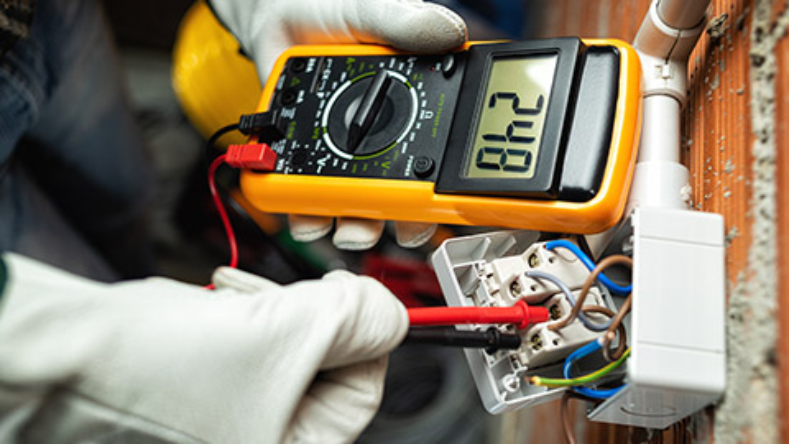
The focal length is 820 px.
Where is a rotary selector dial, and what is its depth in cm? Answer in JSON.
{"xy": [369, 114], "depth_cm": 40.1}
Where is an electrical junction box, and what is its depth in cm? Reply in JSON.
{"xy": [653, 319], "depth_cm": 31.3}
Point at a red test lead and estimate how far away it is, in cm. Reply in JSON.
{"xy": [479, 316], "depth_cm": 34.9}
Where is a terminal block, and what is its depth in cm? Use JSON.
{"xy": [508, 286], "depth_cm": 36.6}
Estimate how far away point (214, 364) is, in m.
0.313
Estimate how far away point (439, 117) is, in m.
0.400
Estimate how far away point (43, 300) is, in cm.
29.1
